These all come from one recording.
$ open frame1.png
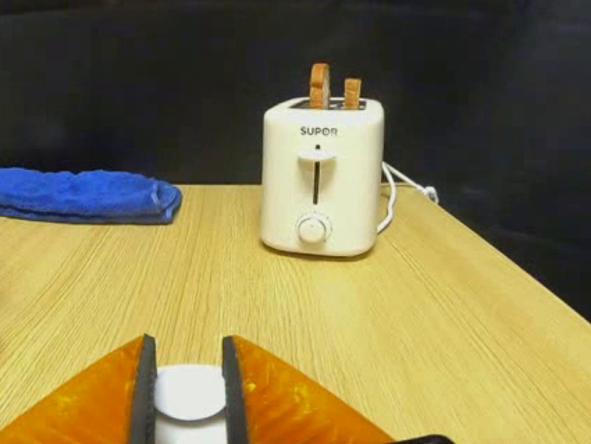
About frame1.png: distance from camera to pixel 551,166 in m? 0.617 m
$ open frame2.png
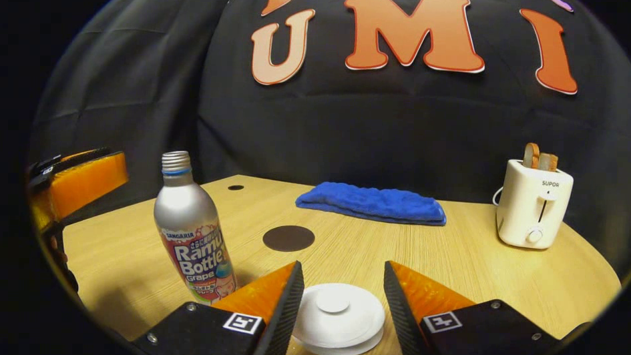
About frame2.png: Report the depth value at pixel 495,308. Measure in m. 0.053 m
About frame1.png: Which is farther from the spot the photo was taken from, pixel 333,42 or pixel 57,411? pixel 333,42
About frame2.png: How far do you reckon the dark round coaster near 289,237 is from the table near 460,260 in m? 0.275 m
